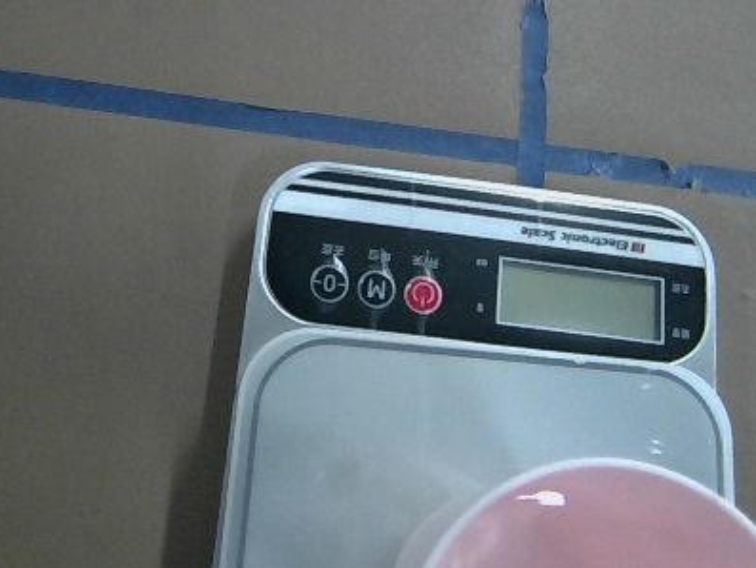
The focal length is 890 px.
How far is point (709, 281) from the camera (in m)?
0.289
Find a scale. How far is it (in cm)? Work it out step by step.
Pixel: (452, 336)
Edges: (235, 404), (732, 467)
Size in the image = √((732 − 235)² + (467 − 404)²) = 501 px
Physical size ≈ 14.6 cm
Depth = focal length × physical size / size in the image = 890 × 14.6 / 501 = 25.9 cm
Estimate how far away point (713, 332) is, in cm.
28.5
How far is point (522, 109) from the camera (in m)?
0.317
